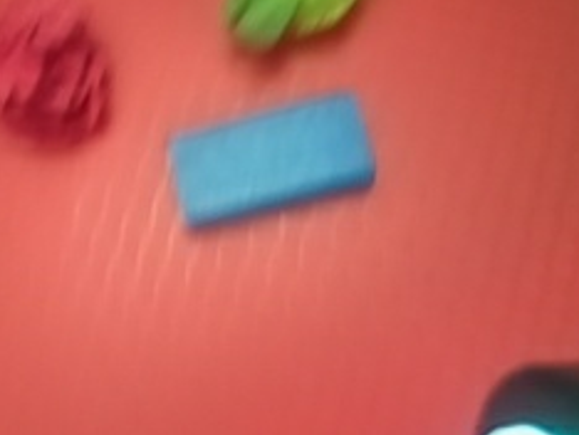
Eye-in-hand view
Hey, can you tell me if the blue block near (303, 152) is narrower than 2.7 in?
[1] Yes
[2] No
[1] Yes
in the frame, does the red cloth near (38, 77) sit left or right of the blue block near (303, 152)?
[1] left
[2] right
[1] left
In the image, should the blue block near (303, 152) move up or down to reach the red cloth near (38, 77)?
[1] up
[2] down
[1] up
